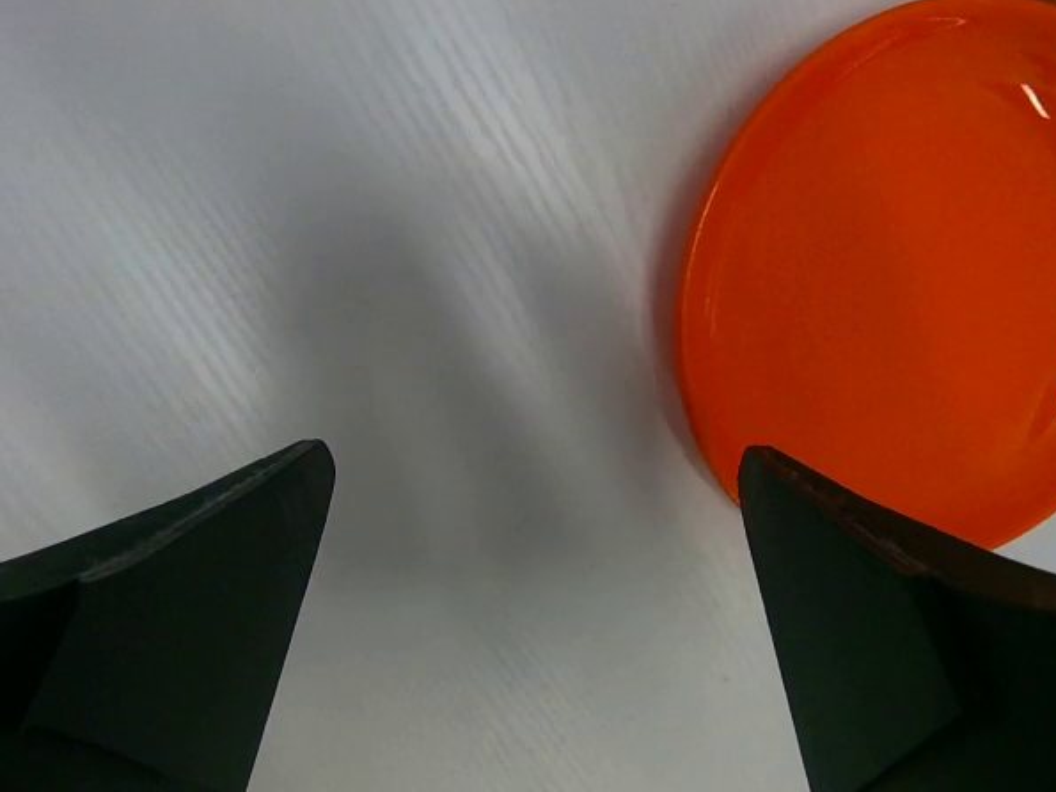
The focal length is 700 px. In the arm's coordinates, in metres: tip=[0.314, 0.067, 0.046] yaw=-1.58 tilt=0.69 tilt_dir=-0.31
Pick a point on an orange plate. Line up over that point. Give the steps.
Orange plate: at (923, 258)
Where the gripper would land: (512, 417)
Error right in the image ≈ 0.112 m
Error up in the image ≈ 0.040 m
Image right, in the arm's axes = (cos(yaw), sin(yaw)) = (cos(-1.58), sin(-1.58)) = (-0.009, -1.000)
Image up, in the arm's axes = (-sin(yaw), cos(yaw)) = (1.000, -0.009)
Move = error right * image right + error up * image up = 0.112 * (-0.009, -1.000) + 0.040 * (1.000, -0.009) = (0.039, -0.112) m
Target = tip + move = (0.314, 0.067) + (0.039, -0.112) = (0.353, -0.045) m
Length of the move = sqrt(0.039^2 + (-0.112)^2) = 0.119 m
Lined up already (within 0.02 m)? 0.119 >= 0.02, so no
